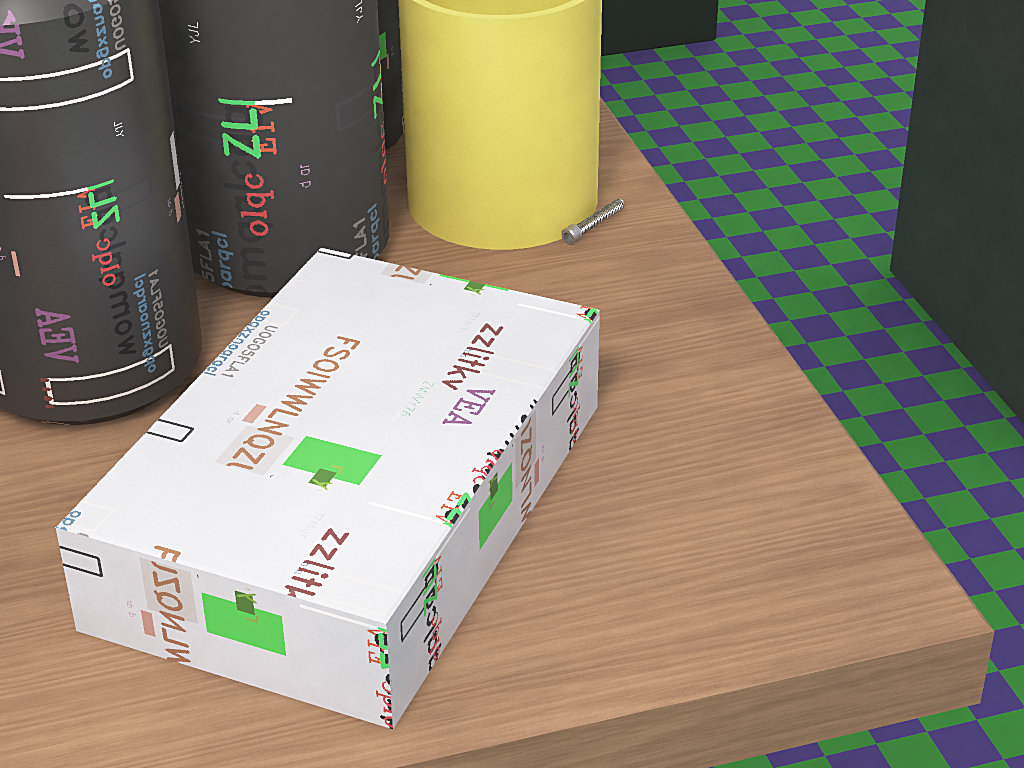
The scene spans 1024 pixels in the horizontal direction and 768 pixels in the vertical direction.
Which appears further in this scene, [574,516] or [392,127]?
[392,127]

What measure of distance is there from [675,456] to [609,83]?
7.518 feet

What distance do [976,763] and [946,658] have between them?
1.264 metres

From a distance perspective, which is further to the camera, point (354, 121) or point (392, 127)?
point (392, 127)

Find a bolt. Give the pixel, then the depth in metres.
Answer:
(590,222), 0.624 metres

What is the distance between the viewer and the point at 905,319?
2.247 metres

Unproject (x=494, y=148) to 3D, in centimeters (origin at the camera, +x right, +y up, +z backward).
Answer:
(-0.6, 7.6, -59.5)

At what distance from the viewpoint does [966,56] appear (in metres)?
2.047

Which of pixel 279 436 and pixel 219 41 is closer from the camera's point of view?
pixel 279 436

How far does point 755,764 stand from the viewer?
1.666 metres

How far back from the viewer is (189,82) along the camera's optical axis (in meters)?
0.550

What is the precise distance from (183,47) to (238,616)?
190mm

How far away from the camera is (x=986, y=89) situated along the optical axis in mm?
2017

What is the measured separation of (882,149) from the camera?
259.4 cm

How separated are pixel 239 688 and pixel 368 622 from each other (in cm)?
5.0

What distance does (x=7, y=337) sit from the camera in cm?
51.8

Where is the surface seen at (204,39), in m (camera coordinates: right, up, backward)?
(-0.090, 0.101, -0.538)

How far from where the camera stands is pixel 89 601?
0.460 m
